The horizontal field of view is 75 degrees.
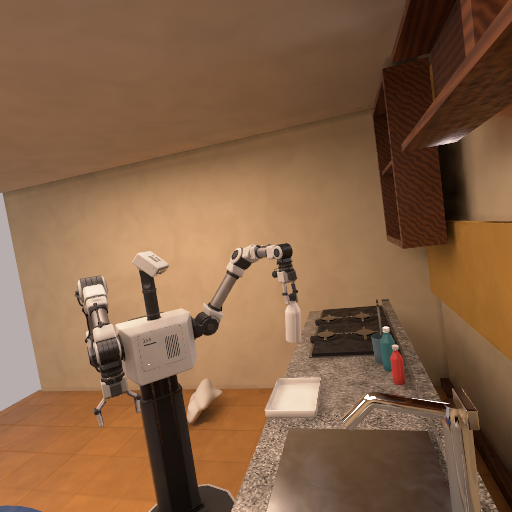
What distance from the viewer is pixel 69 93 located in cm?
197.5

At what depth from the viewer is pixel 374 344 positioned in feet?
5.892

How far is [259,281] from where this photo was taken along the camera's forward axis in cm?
352.7

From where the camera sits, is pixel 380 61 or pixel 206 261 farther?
pixel 206 261

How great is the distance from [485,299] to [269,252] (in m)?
1.168

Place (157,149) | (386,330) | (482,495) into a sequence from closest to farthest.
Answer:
(482,495), (386,330), (157,149)

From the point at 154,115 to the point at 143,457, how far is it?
271.9 cm

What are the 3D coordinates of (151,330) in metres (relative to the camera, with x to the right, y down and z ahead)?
(-0.474, 0.338, 1.519)

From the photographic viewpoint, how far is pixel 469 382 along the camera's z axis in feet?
8.361

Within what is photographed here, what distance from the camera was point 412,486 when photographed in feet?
3.128

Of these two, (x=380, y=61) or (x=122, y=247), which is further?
(x=122, y=247)

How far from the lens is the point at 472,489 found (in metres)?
0.704

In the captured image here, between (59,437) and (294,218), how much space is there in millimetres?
3140

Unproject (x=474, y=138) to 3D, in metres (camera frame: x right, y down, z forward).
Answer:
(1.232, -0.663, 1.888)

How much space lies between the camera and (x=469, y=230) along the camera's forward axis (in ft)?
6.000

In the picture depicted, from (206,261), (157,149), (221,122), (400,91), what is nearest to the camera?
(400,91)

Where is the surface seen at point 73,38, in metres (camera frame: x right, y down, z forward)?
(-0.810, -0.966, 1.487)

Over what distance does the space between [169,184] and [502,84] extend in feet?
10.536

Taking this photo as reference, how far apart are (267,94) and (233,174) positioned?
1155 millimetres

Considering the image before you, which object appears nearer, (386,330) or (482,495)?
(482,495)

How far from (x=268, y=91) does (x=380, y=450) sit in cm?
222.1

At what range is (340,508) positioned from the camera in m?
0.916

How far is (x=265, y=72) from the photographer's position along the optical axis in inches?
81.55
